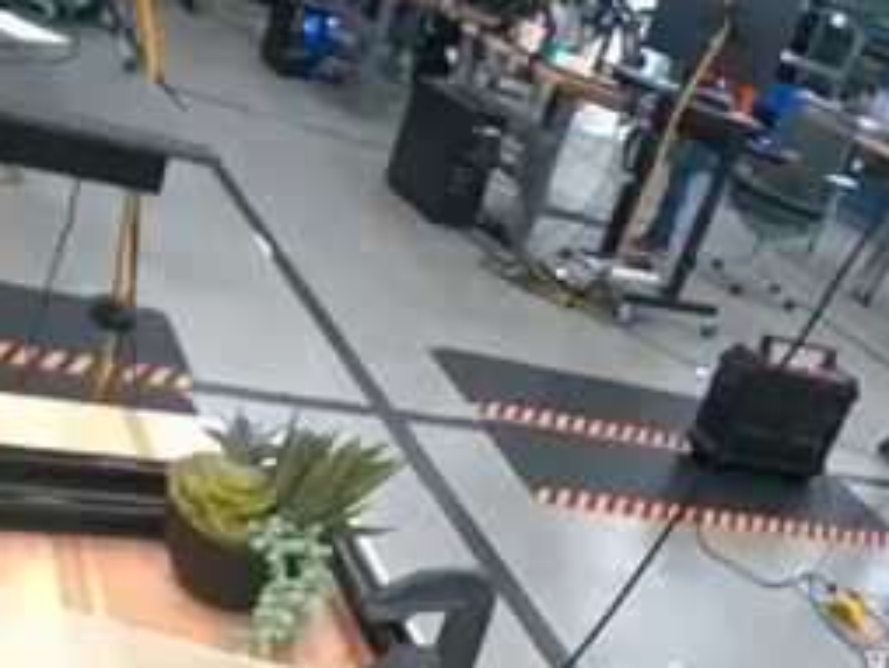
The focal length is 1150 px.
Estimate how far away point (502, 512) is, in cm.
294.0
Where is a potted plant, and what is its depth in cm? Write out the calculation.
Position in the image: (260, 494)
Edge pixels: (206, 599), (307, 427)
Size in the image = sqrt((307 - 206)**2 + (599 - 427)**2) = 199 px
True size ~ 12.1 cm
Depth = focal length * true size / size in the image = 1150 * 12.1 / 199 = 69.9 cm
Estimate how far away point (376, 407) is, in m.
3.23
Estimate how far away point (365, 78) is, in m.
6.01
